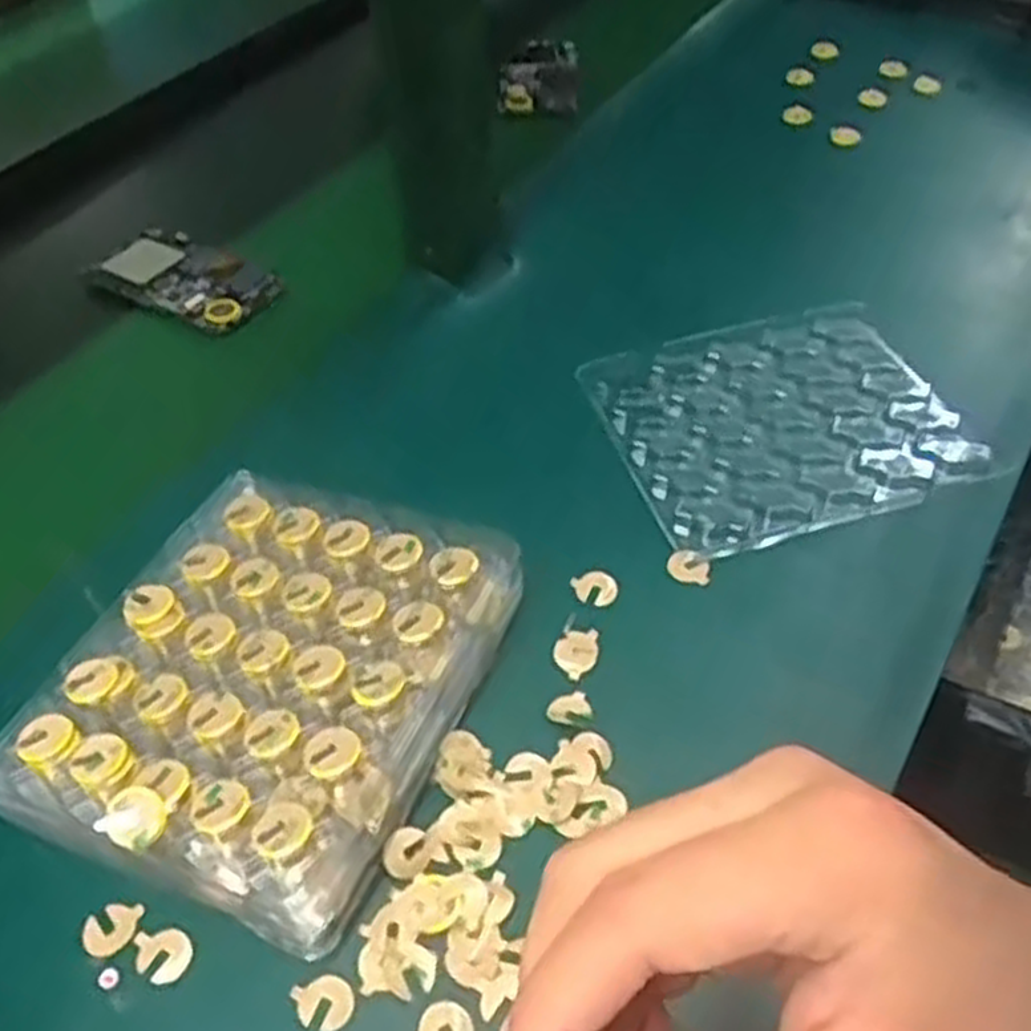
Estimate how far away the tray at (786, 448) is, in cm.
52.2
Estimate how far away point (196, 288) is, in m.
0.646
